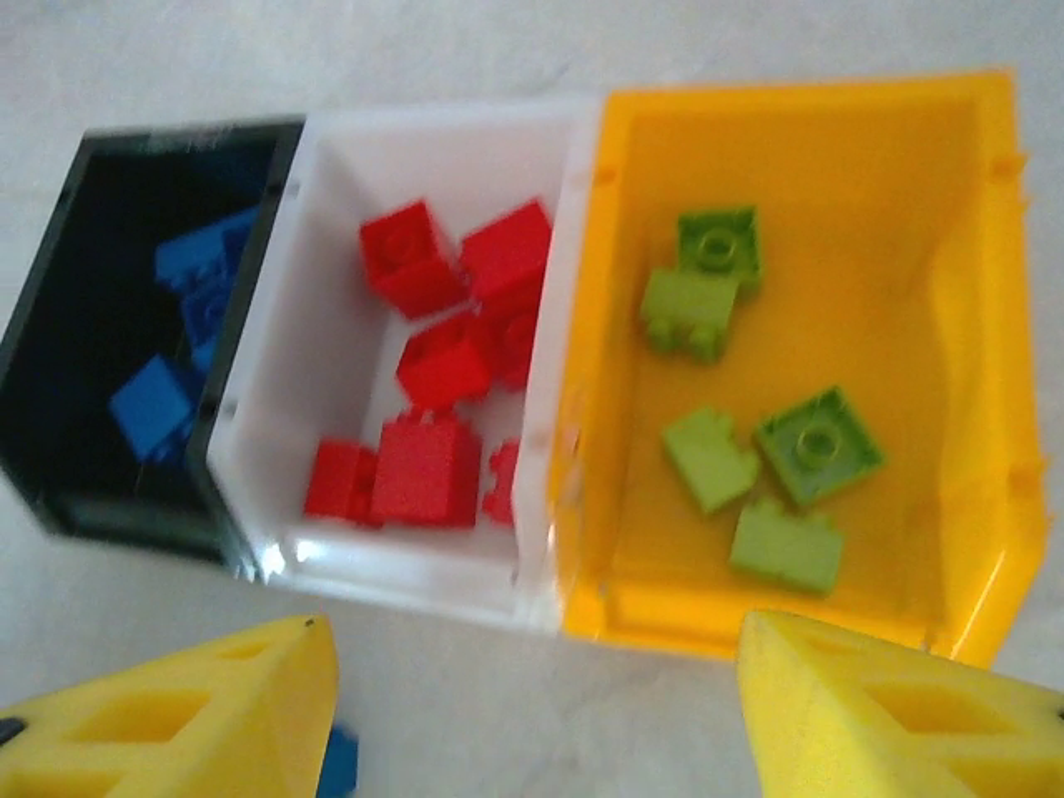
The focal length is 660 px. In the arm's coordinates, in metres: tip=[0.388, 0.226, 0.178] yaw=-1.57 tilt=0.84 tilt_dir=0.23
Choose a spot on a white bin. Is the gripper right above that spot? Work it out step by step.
White bin: pixel (325, 298)
Where the gripper would land: (632, 643)
Error right in the image ≈ -0.112 m
Error up in the image ≈ 0.130 m
Image right, in the arm's axes = (cos(yaw), sin(yaw)) = (cos(-1.57), sin(-1.57)) = (0.001, -1.000)
Image up, in the arm's axes = (-sin(yaw), cos(yaw)) = (1.000, 0.001)
Move = error right * image right + error up * image up = -0.112 * (0.001, -1.000) + 0.130 * (1.000, 0.001) = (0.130, 0.112) m
Goal = tip + move = (0.388, 0.226) + (0.130, 0.112) = (0.518, 0.338) m
Distance to move = sqrt(0.130^2 + 0.112^2) = 0.172 m
Lined up (within 0.02 m)? 0.172 >= 0.02, so no
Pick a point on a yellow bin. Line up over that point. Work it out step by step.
Yellow bin: pixel (948, 298)
Where the gripper would land: (632, 643)
Error right in the image ≈ 0.106 m
Error up in the image ≈ 0.099 m
Image right, in the arm's axes = (cos(yaw), sin(yaw)) = (cos(-1.57), sin(-1.57)) = (0.001, -1.000)
Image up, in the arm's axes = (-sin(yaw), cos(yaw)) = (1.000, 0.001)
Move = error right * image right + error up * image up = 0.106 * (0.001, -1.000) + 0.099 * (1.000, 0.001) = (0.099, -0.106) m
Goal = tip + move = (0.388, 0.226) + (0.099, -0.106) = (0.487, 0.120) m
Distance to move = sqrt(0.099^2 + (-0.106)^2) = 0.145 m
Lined up before the move (within 0.02 m)? 0.145 >= 0.02, so no
